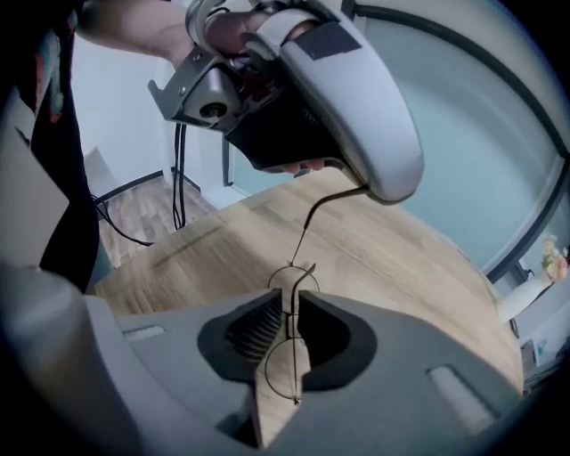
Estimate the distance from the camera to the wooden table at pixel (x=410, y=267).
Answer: About 8.0 in.
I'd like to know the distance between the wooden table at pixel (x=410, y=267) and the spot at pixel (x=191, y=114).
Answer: About 15.0 in.
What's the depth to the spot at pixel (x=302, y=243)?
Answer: About 7.9 in.
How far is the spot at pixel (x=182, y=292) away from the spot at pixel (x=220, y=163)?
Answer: About 62.4 in.
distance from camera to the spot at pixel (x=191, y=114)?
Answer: About 2.9 in.
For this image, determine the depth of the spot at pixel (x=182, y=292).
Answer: About 4.6 in.
